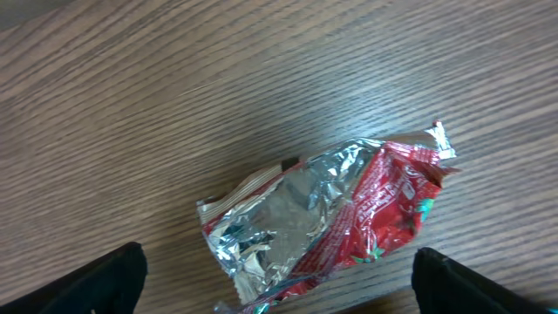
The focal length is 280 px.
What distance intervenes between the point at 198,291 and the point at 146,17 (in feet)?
0.565

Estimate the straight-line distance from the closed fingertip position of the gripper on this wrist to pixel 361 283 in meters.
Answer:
0.083

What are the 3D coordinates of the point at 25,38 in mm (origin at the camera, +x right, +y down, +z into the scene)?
(-170, -80, 188)

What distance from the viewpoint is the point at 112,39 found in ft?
0.590

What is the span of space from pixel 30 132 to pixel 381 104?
0.224m

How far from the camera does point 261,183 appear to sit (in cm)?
15.7

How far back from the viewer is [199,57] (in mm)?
172

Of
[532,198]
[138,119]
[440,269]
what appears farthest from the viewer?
[138,119]

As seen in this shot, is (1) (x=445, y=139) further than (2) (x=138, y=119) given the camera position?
No

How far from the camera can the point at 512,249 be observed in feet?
0.478

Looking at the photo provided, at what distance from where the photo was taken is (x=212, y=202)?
165mm

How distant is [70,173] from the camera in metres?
0.180

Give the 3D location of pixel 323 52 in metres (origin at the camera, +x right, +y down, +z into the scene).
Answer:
(0.025, -0.060, 0.162)

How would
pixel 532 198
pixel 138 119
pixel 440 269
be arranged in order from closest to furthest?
pixel 440 269, pixel 532 198, pixel 138 119

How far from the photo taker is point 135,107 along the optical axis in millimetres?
176

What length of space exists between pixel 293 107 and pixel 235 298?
115mm

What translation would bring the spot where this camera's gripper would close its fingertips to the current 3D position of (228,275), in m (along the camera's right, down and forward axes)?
(-0.029, 0.034, 0.067)

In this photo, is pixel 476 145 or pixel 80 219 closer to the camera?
pixel 476 145

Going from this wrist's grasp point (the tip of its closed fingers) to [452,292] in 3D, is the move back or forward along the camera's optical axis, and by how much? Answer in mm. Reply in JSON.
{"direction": "back", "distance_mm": 21}

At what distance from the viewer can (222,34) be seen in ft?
0.559

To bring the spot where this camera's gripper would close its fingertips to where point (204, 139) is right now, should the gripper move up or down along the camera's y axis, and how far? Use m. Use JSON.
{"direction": "up", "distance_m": 0.044}

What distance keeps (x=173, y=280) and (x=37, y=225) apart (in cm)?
9.9

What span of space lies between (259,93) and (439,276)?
12.6 centimetres

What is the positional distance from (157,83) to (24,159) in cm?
10.4

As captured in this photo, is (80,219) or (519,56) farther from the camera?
(80,219)

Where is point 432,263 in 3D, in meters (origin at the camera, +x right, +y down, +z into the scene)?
(0.046, 0.032, 0.084)

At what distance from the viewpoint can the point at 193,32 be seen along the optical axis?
173mm
